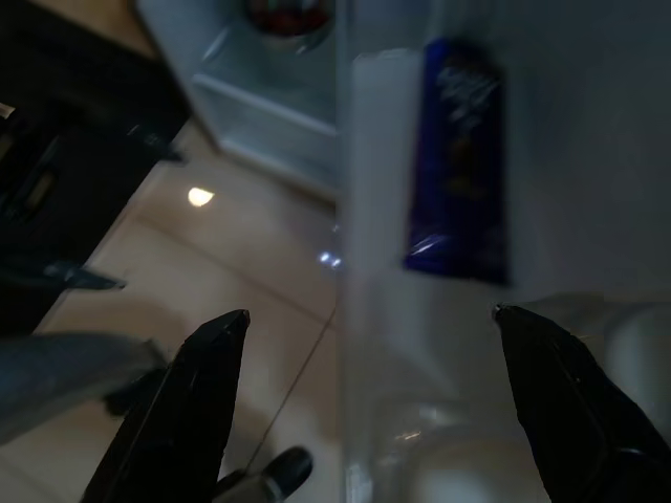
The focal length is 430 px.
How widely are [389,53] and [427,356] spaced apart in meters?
0.207

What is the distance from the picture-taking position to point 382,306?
0.800ft

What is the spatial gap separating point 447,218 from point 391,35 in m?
0.136

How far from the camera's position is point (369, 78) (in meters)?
0.299

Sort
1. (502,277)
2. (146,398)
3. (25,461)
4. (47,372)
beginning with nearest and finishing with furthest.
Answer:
1. (146,398)
2. (502,277)
3. (47,372)
4. (25,461)

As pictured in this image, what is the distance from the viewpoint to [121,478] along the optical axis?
0.062m

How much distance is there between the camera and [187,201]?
3.183ft

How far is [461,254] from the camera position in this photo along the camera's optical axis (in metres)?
0.240

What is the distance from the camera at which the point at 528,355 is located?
0.093m

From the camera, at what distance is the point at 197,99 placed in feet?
2.513

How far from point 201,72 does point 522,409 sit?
76.2 cm

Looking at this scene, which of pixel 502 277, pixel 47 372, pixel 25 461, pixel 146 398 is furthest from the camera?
pixel 25 461

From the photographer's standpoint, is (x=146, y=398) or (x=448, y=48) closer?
(x=146, y=398)

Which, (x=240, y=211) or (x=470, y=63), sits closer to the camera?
(x=470, y=63)

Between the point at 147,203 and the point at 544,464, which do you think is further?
the point at 147,203

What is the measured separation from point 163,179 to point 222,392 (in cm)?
99.0

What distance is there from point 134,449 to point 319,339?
2.689ft

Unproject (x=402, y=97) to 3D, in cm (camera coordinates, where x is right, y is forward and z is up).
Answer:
(4.6, 29.8, 10.4)

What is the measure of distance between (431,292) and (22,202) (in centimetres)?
22.1

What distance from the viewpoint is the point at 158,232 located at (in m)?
0.946

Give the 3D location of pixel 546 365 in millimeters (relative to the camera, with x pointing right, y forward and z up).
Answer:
(42, 85, -24)

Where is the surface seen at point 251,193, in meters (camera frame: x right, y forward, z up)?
(-0.197, 0.979, 0.120)

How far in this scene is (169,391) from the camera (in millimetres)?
75
